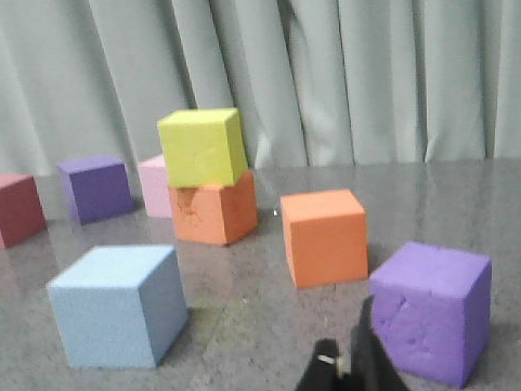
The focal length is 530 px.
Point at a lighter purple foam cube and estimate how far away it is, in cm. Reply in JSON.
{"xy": [430, 290], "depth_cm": 29.9}
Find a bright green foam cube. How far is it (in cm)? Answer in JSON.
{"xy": [202, 139], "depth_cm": 49.0}
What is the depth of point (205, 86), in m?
0.750
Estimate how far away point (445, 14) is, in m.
0.699
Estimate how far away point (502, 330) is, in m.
0.364
